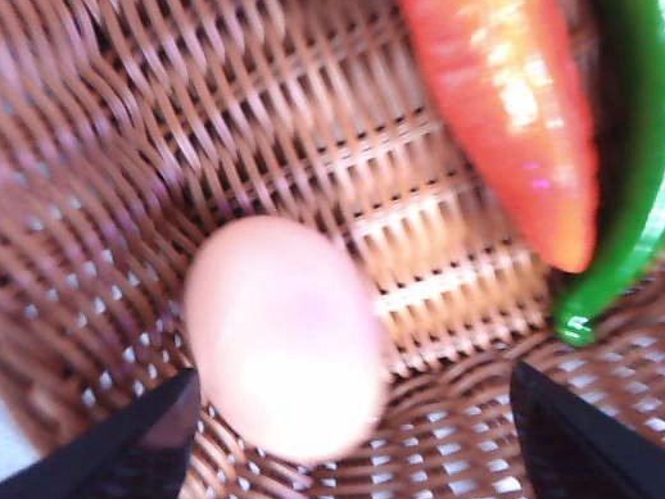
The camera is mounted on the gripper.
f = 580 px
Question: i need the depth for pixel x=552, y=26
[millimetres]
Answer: 121 millimetres

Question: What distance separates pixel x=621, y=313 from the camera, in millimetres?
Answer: 166 millimetres

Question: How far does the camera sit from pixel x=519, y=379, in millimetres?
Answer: 118 millimetres

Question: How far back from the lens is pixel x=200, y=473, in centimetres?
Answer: 15 centimetres

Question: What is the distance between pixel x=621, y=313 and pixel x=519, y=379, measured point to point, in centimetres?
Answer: 7 centimetres

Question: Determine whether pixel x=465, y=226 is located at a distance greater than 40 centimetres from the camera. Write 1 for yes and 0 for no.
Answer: 0

